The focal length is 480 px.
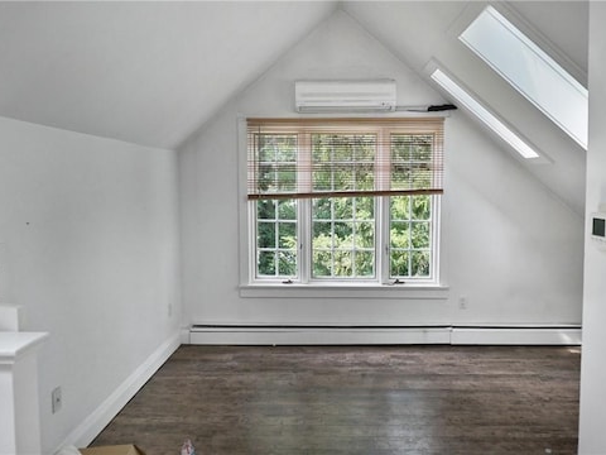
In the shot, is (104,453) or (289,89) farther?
(289,89)

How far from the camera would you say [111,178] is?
2957 millimetres

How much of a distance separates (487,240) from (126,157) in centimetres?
301

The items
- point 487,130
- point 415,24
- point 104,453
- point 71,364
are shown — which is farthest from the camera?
point 487,130

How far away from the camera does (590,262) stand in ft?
5.69

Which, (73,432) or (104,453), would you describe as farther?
(73,432)

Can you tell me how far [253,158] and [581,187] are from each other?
8.64 feet

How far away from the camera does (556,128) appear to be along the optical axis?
289cm

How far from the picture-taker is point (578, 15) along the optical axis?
185 cm

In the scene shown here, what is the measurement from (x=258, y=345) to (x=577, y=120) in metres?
3.01

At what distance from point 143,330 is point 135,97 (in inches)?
65.9

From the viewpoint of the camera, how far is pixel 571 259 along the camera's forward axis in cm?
412

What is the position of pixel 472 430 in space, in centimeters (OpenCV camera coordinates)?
(98, 117, 274)

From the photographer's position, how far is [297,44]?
4.11m

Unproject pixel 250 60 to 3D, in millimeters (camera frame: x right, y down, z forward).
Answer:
(-374, -1202, 3453)

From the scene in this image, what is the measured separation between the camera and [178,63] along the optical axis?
262 cm

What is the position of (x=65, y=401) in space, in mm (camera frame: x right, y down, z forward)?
(-1189, 869, 2436)

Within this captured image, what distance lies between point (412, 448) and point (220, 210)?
2547mm

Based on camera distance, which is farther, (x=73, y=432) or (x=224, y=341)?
(x=224, y=341)

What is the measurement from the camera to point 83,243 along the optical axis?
2.62 meters

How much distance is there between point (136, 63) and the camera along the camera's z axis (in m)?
2.31

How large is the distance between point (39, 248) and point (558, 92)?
2.84 m

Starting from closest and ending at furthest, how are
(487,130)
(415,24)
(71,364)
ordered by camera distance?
(71,364), (415,24), (487,130)
